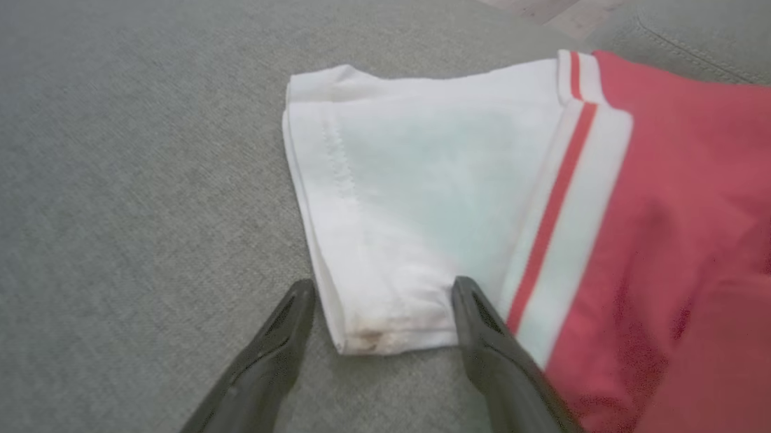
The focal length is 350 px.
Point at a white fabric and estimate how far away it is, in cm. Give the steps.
Pixel: (416, 152)
Endpoints: (301, 212), (529, 204)
Span in pixels = √((529 - 301)² + (212 - 204)²) = 228 px
True span ≈ 7.7 cm
Distance from the camera = focal length × true span / span in pixels = 350 × 7.7 / 228 = 11.8 cm
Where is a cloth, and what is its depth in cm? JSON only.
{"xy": [649, 271], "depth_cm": 9.7}
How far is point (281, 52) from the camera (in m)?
0.175
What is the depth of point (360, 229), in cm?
11.5
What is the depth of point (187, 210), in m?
0.123
